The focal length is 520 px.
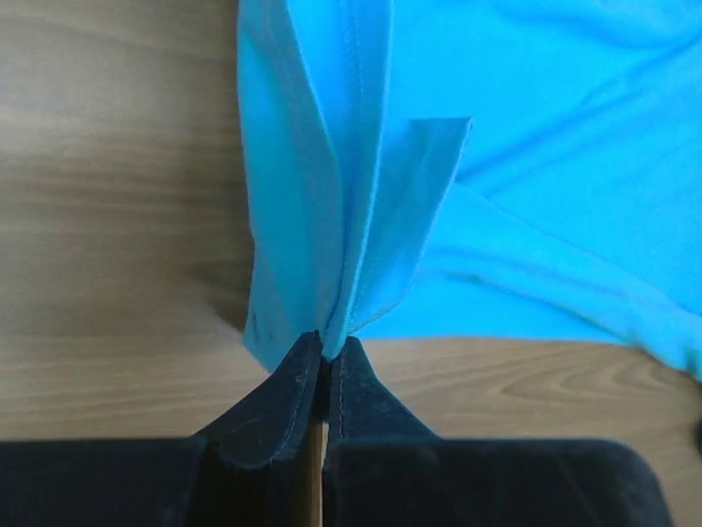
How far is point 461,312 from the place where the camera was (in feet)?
0.845

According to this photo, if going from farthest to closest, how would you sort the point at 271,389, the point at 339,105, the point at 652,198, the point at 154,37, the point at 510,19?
the point at 652,198 > the point at 510,19 > the point at 339,105 > the point at 154,37 > the point at 271,389

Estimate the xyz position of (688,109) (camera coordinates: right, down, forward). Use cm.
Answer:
(19.3, -8.8, 29.8)

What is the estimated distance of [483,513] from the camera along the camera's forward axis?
31 mm

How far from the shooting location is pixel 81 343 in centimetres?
18.6

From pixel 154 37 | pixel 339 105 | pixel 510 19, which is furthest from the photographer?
pixel 510 19

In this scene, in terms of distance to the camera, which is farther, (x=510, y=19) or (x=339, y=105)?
(x=510, y=19)

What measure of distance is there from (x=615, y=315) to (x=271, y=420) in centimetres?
27.2

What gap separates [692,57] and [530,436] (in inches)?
9.07

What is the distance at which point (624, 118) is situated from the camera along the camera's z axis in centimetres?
27.8

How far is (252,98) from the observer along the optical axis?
19.3 cm

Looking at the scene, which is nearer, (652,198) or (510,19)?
(510,19)

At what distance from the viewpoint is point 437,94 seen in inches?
9.02

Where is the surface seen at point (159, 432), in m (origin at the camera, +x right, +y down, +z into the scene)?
(-0.076, 0.067, 0.204)

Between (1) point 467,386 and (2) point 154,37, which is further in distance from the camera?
(1) point 467,386

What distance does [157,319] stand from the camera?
0.196m

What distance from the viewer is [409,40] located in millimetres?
219

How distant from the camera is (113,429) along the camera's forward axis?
196 mm

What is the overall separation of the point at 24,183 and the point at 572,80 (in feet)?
0.799

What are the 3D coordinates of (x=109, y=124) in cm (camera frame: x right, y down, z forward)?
(-8.3, -4.8, 17.9)

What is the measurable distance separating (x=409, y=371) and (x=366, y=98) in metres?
0.127

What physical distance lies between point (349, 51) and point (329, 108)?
2.4cm

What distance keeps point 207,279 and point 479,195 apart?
5.13 inches
